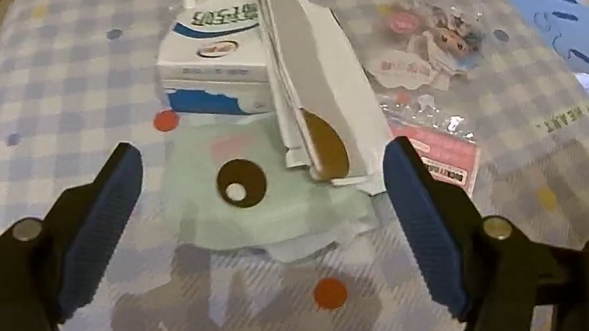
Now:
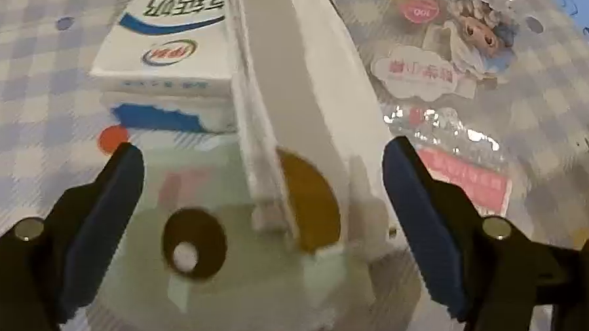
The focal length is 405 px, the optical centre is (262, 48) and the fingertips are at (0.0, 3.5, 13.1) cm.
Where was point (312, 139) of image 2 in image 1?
[326, 107]
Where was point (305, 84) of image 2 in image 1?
[319, 72]
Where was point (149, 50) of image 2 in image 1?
[201, 47]
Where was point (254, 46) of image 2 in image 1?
[282, 44]
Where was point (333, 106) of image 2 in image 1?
[339, 88]
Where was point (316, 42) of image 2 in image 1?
[325, 44]
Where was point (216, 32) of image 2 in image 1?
[252, 35]
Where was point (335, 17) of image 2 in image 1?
[338, 28]
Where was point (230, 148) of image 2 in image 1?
[263, 121]
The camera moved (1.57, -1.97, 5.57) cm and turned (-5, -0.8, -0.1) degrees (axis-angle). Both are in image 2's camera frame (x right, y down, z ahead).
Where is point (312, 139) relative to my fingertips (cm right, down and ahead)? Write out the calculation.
Match in image 1: (326, 107)
Lens distortion: small
With the camera's turn undone = (326, 107) rotated by (5, 0.8, 0.1) degrees = (331, 71)
Disparity in y = 71 − 139 = -68 px
Pixels from centre = 71 − 48 = 23 px
Depth = (focal length × move down − pixels from centre × move ahead) ÷ disparity = (405 × (-1.97) − 23 × 5.57) ÷ (-68) = (-797.85 − 128.11) ÷ (-68) = -925.96 ÷ (-68) = 13.6 cm
Right of the camera = (x − centre x) × depth ÷ focal length = (312 − 262) × 13.6 ÷ 405 = 1.7 cm
Down from the camera = (y − centre y) × depth ÷ focal length = (139 − 48) × 13.6 ÷ 405 = 3.1 cm
Offset = (right, down, depth) − fingertips = (1.7, 3.1, 13.6) − (0.0, 3.5, 13.1) = (1.7, -0.4, 0.5) cm
Between the fingers? maybe
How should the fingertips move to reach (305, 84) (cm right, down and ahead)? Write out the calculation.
Match in image 1: (319, 72)
Lens distortion: small
With the camera's turn undone = (319, 72) rotated by (5, 0.8, 0.1) degrees = (325, 37)
Disparity in y = 37 − 84 = -47 px
Pixels from centre = 37 − 48 = -11 px
Depth = (focal length × move down − pixels from centre × move ahead) ÷ disparity = (405 × (-1.97) − (-11) × 5.57) ÷ (-47) = (-797.85 − (-61.27)) ÷ (-47) = -736.58 ÷ (-47) = 15.7 cm
Right of the camera = (x − centre x) × depth ÷ focal length = (305 − 262) × 15.7 ÷ 405 = 1.7 cm
Down from the camera = (y − centre y) × depth ÷ focal length = (84 − 48) × 15.7 ÷ 405 = 1.4 cm
Offset = (right, down, depth) − fingertips = (1.7, 1.4, 15.7) − (0.0, 3.5, 13.1) = (1.7, -2.1, 2.6) cm
Between the fingers? no
